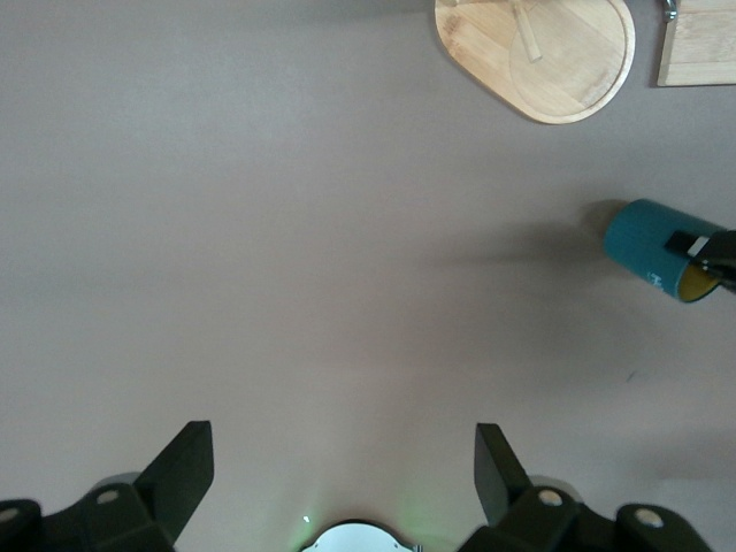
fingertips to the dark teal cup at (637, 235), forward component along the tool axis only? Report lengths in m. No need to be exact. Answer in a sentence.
The dark teal cup at (637, 235) lies ahead of the gripper tips, along the gripper axis, by 0.32 metres.
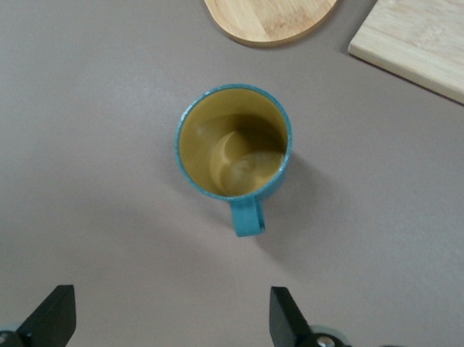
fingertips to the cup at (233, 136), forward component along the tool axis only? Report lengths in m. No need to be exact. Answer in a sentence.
The cup at (233, 136) lies ahead of the gripper tips, along the gripper axis, by 0.17 metres.
